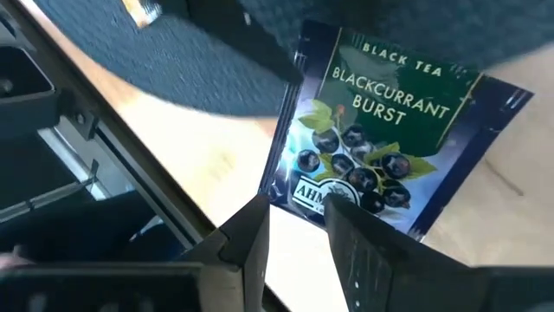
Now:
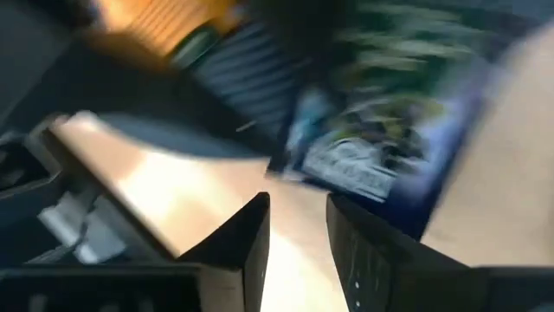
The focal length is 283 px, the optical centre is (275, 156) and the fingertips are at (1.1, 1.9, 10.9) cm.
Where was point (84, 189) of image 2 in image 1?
[84, 109]
